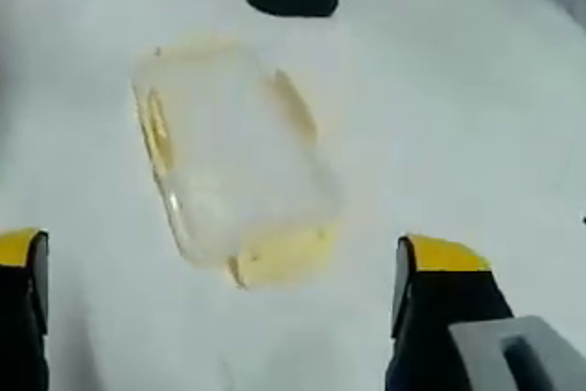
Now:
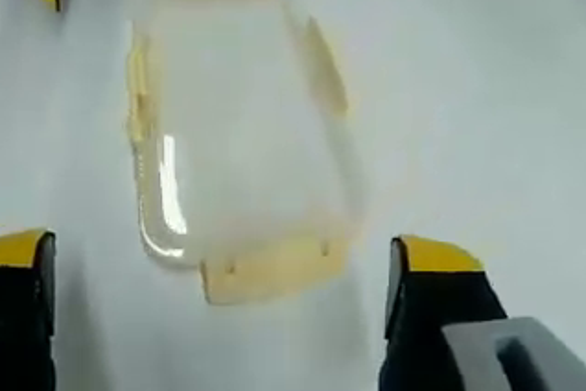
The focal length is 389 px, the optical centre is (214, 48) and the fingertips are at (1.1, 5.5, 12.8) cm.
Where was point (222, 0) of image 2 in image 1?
[201, 62]
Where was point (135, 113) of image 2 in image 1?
[156, 151]
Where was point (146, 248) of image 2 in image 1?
[181, 251]
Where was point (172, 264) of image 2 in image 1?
[204, 261]
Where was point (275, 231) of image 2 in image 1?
[276, 227]
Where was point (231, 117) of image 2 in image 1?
[227, 148]
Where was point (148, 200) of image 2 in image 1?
[176, 215]
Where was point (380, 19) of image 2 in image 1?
[333, 62]
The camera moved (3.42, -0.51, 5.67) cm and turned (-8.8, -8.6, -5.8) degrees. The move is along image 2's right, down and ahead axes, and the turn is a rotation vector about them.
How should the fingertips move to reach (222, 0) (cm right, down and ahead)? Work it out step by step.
Match in image 1: (201, 62)
Lens distortion: small
Without the rotation = (201, 62) rotated by (8.8, 8.6, 5.8) degrees = (261, 4)
Disparity in x = 261 − 222 = 39 px
Pixels from centre = 261 − 214 = 47 px
Depth = (focal length × move right − pixels from centre × move ahead) ÷ disparity = (389 × 3.42 − 47 × 5.67) ÷ 39 = (1330.38 − 266.49) ÷ 39 = 1063.89 ÷ 39 = 27.3 cm
Right of the camera = (x − centre x) × depth ÷ focal length = (222 − 214) × 27.3 ÷ 389 = 0.6 cm
Down from the camera = (y − centre y) × depth ÷ focal length = (0 − 48) × 27.3 ÷ 389 = -3.4 cm
From the fingertips = (right, down, depth) − fingertips = (0.6, -3.4, 27.3) − (1.1, 5.5, 12.8) = (-0.5, -8.9, 14.5) cm
Between the fingers? no
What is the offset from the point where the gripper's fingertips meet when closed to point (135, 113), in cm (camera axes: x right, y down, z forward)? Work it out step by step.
Match in image 1: (156, 151)
Lens distortion: small
Without the rotation = (156, 151) rotated by (8.8, 8.6, 5.8) degrees = (209, 85)
Disparity in x = 209 − 135 = 74 px
Pixels from centre = 209 − 214 = -5 px
Depth = (focal length × move right − pixels from centre × move ahead) ÷ disparity = (389 × 3.42 − (-5) × 5.67) ÷ 74 = (1330.38 − (-28.35)) ÷ 74 = 1358.73 ÷ 74 = 18.4 cm
Right of the camera ≈ -3.9 cm
Down from the camera ≈ 3.2 cm
From the fingertips = (right, down, depth) − fingertips = (-3.9, 3.2, 18.4) − (1.1, 5.5, 12.8) = (-5.0, -2.3, 5.6) cm
Between the fingers? no
